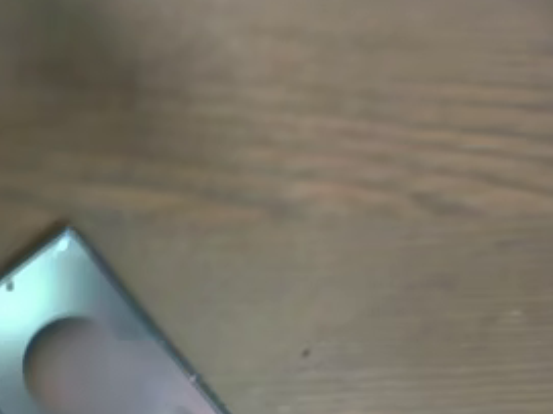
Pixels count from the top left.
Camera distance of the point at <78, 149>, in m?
The range from the camera to the point at <78, 149> is 0.311 meters.

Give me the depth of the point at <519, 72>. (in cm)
In camera coordinates, the point at <519, 72> has a depth of 40.7 centimeters.

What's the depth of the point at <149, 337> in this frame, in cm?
Measured from the camera, the point at <149, 337> is 29.0 centimeters away.

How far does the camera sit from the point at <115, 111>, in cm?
The z-distance from the camera to the point at <115, 111> is 32.3 centimeters.

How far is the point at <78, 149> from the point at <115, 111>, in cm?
The vector from the point at <78, 149> to the point at <115, 111> has a length of 2.7 centimeters.

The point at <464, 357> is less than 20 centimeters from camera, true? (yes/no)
no

